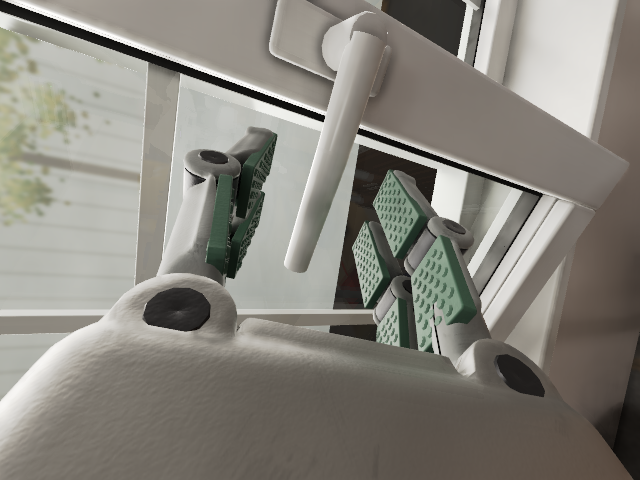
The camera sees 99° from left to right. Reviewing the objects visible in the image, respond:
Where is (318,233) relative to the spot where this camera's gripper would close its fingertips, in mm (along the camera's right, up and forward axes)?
(-1, -9, 25)

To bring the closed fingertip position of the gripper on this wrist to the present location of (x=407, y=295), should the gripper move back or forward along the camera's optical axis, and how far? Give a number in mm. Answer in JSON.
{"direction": "back", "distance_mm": 23}

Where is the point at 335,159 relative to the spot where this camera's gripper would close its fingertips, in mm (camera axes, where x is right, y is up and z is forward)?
(8, 27, 5)

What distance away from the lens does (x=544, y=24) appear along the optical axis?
46.3 cm

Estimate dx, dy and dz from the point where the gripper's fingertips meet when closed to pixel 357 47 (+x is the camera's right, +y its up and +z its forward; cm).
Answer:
(1.6, 7.0, -1.1)

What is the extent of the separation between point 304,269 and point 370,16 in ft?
0.41

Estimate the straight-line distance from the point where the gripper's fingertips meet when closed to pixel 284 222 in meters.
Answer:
2.00

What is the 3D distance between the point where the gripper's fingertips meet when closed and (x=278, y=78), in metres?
0.09

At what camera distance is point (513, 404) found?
4.0cm

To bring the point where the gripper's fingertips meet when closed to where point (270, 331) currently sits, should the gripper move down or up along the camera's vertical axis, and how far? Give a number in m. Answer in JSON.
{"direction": "down", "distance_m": 0.027}

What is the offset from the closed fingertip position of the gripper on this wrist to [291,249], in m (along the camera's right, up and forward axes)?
(-0.016, -0.018, 0.030)

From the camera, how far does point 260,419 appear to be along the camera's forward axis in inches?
1.12

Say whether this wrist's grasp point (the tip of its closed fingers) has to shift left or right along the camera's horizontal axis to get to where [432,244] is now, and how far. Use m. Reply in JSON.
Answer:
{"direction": "right", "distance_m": 0.038}

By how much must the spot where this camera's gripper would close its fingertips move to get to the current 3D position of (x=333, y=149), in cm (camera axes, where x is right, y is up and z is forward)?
(0.7, 3.1, 0.3)

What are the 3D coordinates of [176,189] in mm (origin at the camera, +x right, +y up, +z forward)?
(-926, 326, 1770)

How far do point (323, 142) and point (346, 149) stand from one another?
12 millimetres

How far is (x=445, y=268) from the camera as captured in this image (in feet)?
0.24

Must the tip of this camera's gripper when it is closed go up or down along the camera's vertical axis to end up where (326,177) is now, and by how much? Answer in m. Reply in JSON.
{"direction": "up", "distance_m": 0.019}

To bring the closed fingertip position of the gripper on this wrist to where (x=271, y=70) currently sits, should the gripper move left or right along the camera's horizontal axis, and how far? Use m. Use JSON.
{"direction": "left", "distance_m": 0.027}

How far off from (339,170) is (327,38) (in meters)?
0.07
